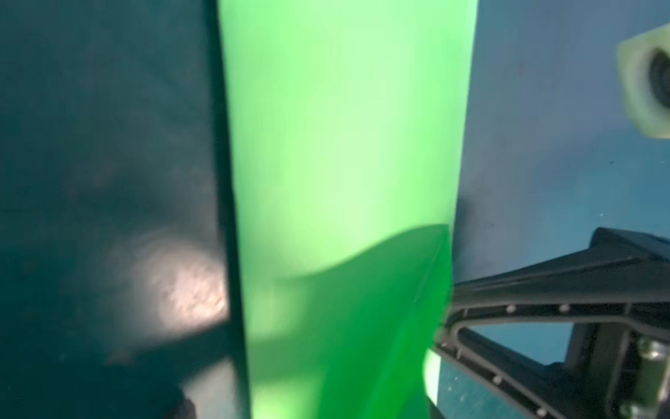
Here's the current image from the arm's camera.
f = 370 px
[request] How far away does the spot at <169, 109> sit from the point where this was shot? Answer in a sentence.
[reply] Its depth is about 2.9 inches.
[request] If I drew a straight line from the spot at <523, 272> to the spot at <33, 407>, how long would it be? Answer in a sentence.
[reply] The distance is about 5.9 inches.
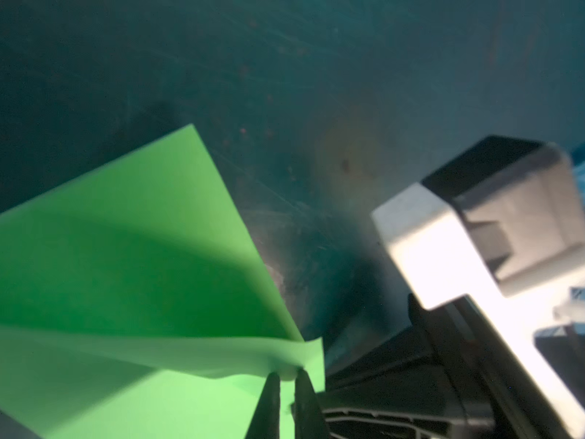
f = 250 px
[request] How far away does the spot at <243, 417> sit from the point where this was shot? Answer in a sentence.
[reply] Its depth is about 4.5 inches.
[request] If I drew a straight line from the spot at <243, 417> to the spot at <521, 304>, how long would it be? Answer in a sentence.
[reply] The distance is about 4.7 inches.
